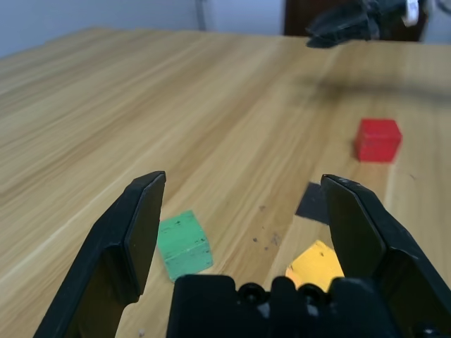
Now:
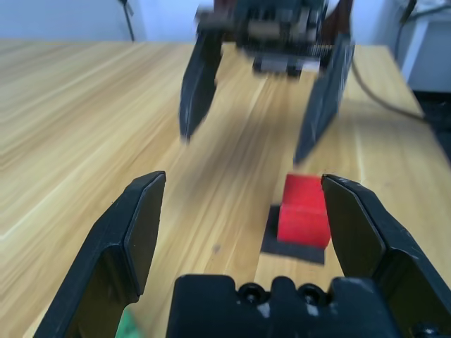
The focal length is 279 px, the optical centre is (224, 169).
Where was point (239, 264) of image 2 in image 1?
[278, 221]
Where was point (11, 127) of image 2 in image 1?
[111, 106]
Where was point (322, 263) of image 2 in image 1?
hidden
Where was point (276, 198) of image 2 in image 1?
[314, 177]
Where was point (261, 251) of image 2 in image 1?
[296, 214]
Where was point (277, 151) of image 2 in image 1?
[322, 140]
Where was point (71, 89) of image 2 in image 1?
[154, 77]
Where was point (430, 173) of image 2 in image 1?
out of view
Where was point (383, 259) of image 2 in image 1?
on the gripper
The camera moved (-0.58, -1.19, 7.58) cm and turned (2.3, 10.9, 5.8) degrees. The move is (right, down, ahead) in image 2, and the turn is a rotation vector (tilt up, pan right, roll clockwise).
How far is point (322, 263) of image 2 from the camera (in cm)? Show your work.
Same point in image 1: hidden, so can't triangulate
Depth by eye ≈ 20.8 cm
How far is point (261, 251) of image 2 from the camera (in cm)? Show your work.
Same point in image 1: (296, 214)
Lens distortion: small
Corrected for the turn = (296, 214) rotated by (-2.3, -10.9, -5.8) degrees = (246, 219)
Shift in y = 219 − 251 = -32 px
Pixels from centre = 219 − 169 = 50 px
Depth = (focal length × move down − pixels from centre × move ahead) / shift = (279 × (-1.19) − 50 × 7.58) / (-32) = (-332.01 − 379) / (-32) = -711.01 / (-32) = 22.2 cm
